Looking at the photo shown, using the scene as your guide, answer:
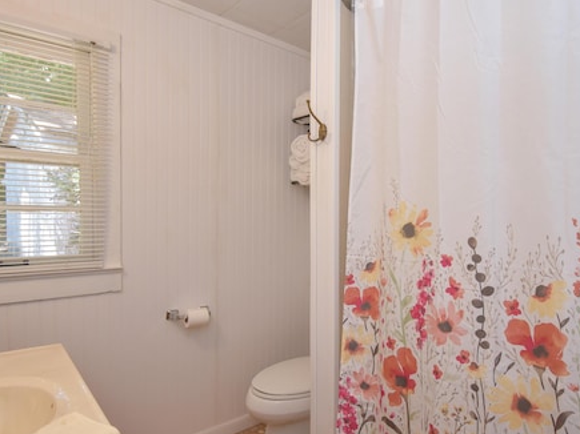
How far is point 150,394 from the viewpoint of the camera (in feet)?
5.91

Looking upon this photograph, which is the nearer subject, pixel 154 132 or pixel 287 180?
pixel 154 132

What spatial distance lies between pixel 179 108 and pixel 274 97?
601 millimetres

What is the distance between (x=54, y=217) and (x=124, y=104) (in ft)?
1.93

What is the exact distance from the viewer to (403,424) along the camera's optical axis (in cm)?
100

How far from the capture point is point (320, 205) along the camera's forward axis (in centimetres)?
126

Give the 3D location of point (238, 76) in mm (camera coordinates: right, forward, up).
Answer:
(-283, 2045, 806)

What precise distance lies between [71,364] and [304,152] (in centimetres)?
145

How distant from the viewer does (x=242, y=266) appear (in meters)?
2.09

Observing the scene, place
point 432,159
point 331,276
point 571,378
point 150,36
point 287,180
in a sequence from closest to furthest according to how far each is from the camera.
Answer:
point 571,378 → point 432,159 → point 331,276 → point 150,36 → point 287,180

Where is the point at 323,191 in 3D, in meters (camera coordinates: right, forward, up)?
(0.13, 1.25, 0.09)

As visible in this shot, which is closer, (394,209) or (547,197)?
(547,197)

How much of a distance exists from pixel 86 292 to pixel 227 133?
3.40ft

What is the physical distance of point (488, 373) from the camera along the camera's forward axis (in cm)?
80

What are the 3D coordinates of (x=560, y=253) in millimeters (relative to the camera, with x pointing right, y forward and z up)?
(587, 690, -79)

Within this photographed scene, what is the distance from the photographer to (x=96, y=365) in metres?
1.67

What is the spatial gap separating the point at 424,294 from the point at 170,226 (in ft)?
4.42

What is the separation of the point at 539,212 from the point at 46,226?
1.76m

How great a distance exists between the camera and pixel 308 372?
1.79 m

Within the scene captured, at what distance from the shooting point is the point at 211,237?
6.48ft

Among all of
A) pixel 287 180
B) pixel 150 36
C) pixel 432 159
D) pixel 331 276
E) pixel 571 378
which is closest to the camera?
pixel 571 378

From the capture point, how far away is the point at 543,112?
2.34ft

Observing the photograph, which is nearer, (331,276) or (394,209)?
(394,209)
